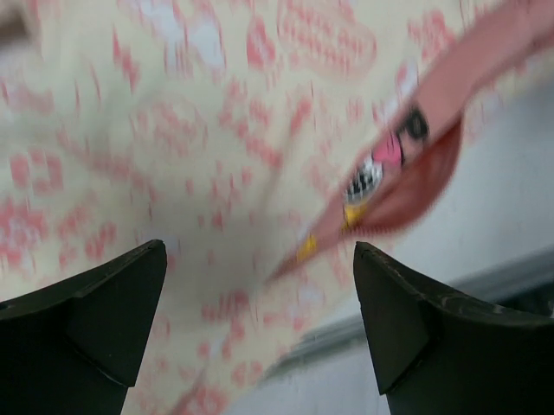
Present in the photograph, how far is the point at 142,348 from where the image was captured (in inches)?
4.80

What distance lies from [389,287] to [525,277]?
48.6 cm

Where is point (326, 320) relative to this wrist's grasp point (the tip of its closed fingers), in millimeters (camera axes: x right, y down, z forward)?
(67, 104, 223)

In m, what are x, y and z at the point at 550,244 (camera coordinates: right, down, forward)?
(0.388, 0.047, 0.466)

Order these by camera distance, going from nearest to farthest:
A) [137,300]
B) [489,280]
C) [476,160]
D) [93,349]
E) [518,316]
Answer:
[518,316]
[93,349]
[137,300]
[476,160]
[489,280]

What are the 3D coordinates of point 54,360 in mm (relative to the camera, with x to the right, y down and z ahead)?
(-48, 33, 74)

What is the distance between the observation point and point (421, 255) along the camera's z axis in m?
0.39

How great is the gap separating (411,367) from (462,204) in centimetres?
34.5

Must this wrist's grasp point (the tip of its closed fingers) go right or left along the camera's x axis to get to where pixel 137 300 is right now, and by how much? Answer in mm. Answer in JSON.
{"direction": "left", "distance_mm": 42}

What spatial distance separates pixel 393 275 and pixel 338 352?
327 millimetres

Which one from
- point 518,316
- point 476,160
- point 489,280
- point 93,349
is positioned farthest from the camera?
point 489,280

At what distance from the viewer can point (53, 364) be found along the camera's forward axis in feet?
0.24

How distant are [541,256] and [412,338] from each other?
0.51m

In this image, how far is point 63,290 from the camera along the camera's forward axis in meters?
0.09

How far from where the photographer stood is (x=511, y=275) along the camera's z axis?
0.46 meters

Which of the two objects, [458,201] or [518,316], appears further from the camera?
[458,201]

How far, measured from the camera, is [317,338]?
1.234ft

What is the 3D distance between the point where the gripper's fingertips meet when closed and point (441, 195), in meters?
0.29

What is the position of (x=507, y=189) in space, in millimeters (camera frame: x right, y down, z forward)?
(279, -25, 395)

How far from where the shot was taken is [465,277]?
42.7 cm

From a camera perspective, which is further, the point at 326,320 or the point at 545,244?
the point at 545,244

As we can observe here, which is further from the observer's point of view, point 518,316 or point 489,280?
point 489,280

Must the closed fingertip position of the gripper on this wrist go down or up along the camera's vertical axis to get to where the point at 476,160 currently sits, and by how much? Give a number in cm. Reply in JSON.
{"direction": "up", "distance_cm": 7.1}

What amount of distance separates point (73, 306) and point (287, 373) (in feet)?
1.12

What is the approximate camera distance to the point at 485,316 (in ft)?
0.22

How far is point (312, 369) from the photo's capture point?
386mm

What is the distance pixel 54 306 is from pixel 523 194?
0.49m
